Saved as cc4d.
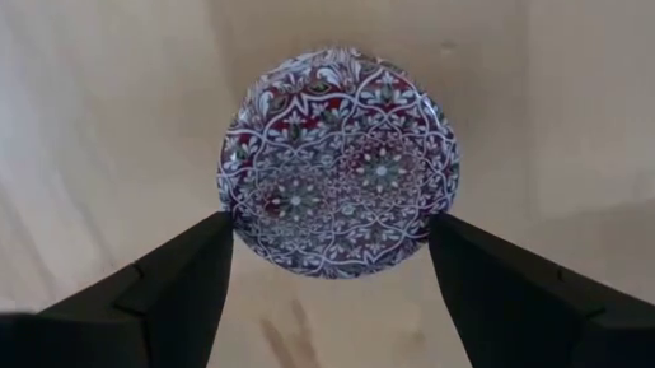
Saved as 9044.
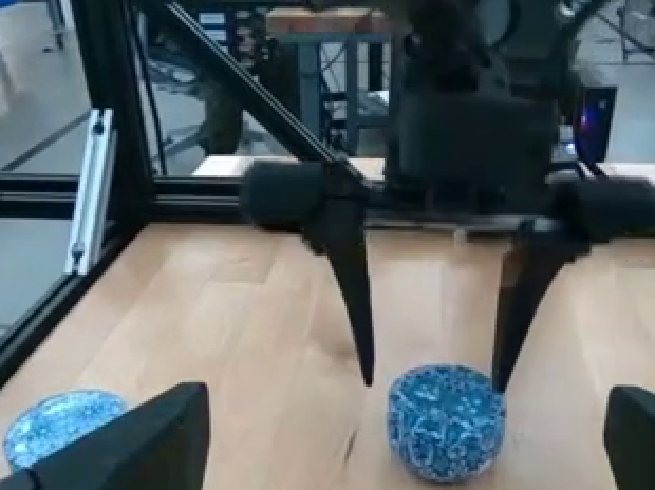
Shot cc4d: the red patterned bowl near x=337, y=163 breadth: 55 mm
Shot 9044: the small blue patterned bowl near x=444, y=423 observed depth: 342 mm
